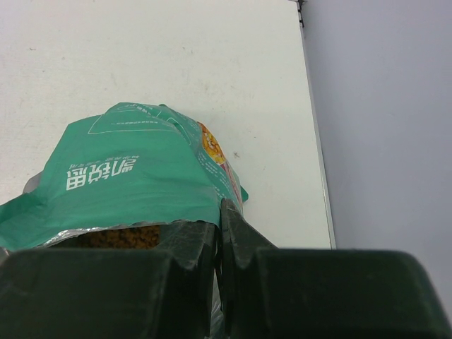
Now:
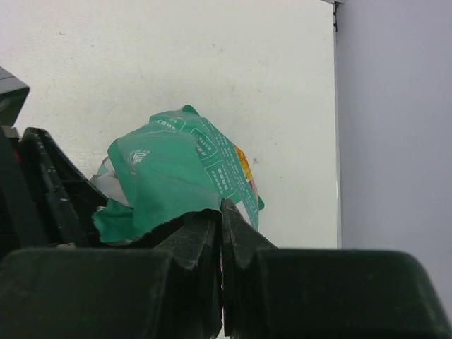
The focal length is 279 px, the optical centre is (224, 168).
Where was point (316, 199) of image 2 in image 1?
[301, 188]
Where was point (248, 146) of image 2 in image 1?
[227, 141]
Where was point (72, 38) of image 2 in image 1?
[43, 52]
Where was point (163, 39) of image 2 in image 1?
[133, 47]
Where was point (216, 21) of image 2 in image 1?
[184, 26]
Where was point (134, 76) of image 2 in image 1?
[107, 83]
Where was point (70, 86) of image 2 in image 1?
[44, 98]
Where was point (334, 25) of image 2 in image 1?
[300, 21]
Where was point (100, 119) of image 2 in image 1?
hidden
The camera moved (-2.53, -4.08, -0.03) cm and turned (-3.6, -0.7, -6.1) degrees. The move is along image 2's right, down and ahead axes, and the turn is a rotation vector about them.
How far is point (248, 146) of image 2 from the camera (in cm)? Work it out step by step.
Same point in image 1: (227, 141)
Lens distortion: small
Without the rotation = (227, 141) rotated by (3.6, 0.7, 6.1) degrees = (234, 124)
Parallax in y = 124 − 146 = -22 px
Pixels from centre = 124 − 168 = -44 px
Depth = (focal length × move down − pixels from centre × move ahead) ÷ parallax = (279 × (-4.08) − (-44) × (-0.03)) ÷ (-22) = (-1138.32 − 1.32) ÷ (-22) = -1139.64 ÷ (-22) = 51.8 cm
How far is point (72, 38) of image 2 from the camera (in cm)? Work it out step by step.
Same point in image 1: (43, 52)
Lens distortion: small
Without the rotation = (43, 52) rotated by (3.6, 0.7, 6.1) degrees = (57, 13)
Parallax in y = 13 − 38 = -25 px
Pixels from centre = 13 − 168 = -155 px
Depth = (focal length × move down − pixels from centre × move ahead) ÷ parallax = (279 × (-4.08) − (-155) × (-0.03)) ÷ (-25) = (-1138.32 − 4.65) ÷ (-25) = -1142.97 ÷ (-25) = 45.7 cm
